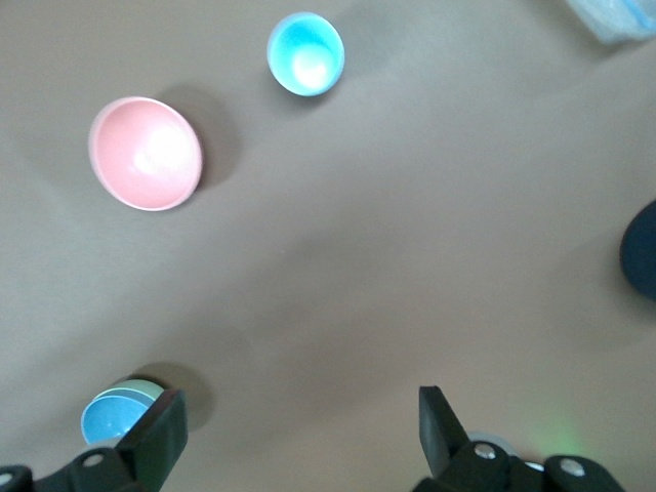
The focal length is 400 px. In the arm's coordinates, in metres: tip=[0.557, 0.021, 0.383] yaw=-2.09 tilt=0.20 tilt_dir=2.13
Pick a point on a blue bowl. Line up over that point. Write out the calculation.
Blue bowl: pixel (305, 46)
Spot straight below the gripper: (347, 208)
Offset right in the picture ≈ -0.049 m
Offset up in the picture ≈ 0.197 m
Picture right, in the arm's axes = (cos(yaw), sin(yaw)) = (cos(-2.09), sin(-2.09)) = (-0.496, -0.868)
Picture up, in the arm's axes = (-sin(yaw), cos(yaw)) = (0.868, -0.496)
Move = offset right × picture right + offset up × picture up = -0.049 × (-0.496, -0.868) + 0.197 × (0.868, -0.496) = (0.195, -0.055) m
Goal = tip + move = (0.557, 0.021) + (0.195, -0.055) = (0.752, -0.034) m
Distance to move = √(0.195² + (-0.055)²) = 0.203 m
Lined up before moving (within 0.02 m)? 0.203 ≥ 0.02, so no
